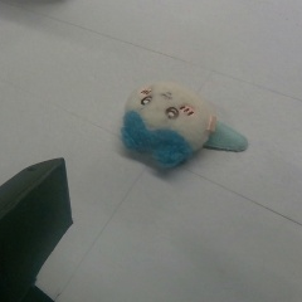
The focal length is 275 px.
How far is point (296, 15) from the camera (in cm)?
26.0
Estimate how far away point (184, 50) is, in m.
0.250
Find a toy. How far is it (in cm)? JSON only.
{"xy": [175, 125], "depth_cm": 17.3}
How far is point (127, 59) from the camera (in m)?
0.252
